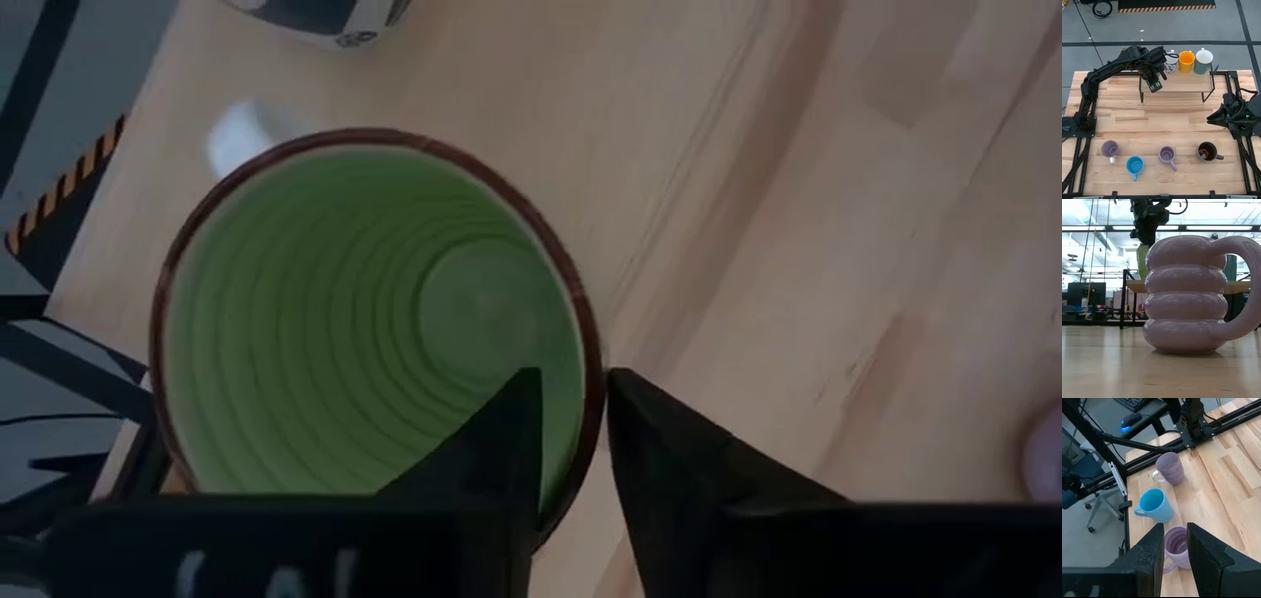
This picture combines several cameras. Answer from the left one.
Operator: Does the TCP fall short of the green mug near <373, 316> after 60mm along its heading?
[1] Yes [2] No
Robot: 2
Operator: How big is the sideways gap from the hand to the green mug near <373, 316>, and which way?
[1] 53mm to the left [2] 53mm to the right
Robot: 1
